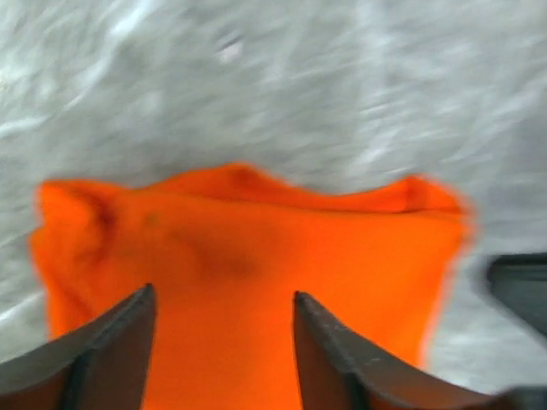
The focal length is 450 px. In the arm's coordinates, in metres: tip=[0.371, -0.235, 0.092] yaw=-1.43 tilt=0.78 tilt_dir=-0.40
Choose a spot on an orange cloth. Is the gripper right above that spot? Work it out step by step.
Orange cloth: pixel (225, 239)
Going straight down, the gripper lands at: (166, 257)
Error right in the picture ≈ 0.029 m
Error up in the picture ≈ 0.006 m
Picture right, in the arm's axes = (cos(yaw), sin(yaw)) = (cos(-1.43), sin(-1.43)) = (0.140, -0.990)
Picture up, in the arm's axes = (-sin(yaw), cos(yaw)) = (0.990, 0.140)
Move = error right · picture right + error up · picture up = 0.029 · (0.140, -0.990) + 0.006 · (0.990, 0.140) = (0.010, -0.028) m
Goal = tip + move = (0.371, -0.235) + (0.010, -0.028) = (0.381, -0.263) m
Length of the move = √(0.010² + (-0.028)²) = 0.030 m
Lined up (within 0.02 m)? 0.030 ≥ 0.02, so no
